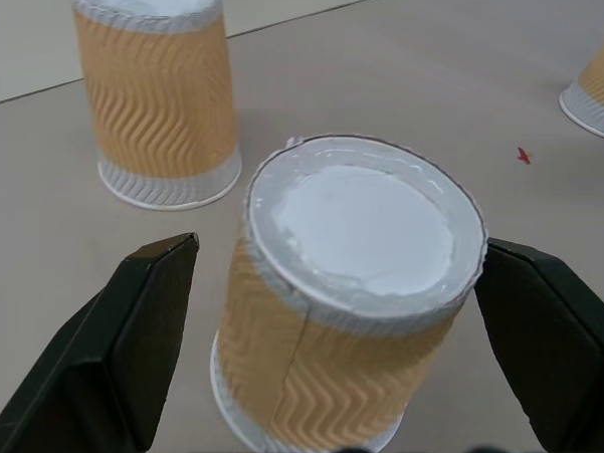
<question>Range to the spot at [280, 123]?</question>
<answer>The camera sees the spot at [280, 123] at a depth of 0.238 m.</answer>
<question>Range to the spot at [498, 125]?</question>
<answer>The camera sees the spot at [498, 125] at a depth of 0.274 m.</answer>
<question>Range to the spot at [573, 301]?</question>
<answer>The camera sees the spot at [573, 301] at a depth of 0.068 m.</answer>
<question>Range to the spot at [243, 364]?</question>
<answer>The camera sees the spot at [243, 364] at a depth of 0.097 m.</answer>
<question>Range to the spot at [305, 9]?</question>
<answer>The camera sees the spot at [305, 9] at a depth of 0.354 m.</answer>
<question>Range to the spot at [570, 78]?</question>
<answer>The camera sees the spot at [570, 78] at a depth of 0.335 m.</answer>
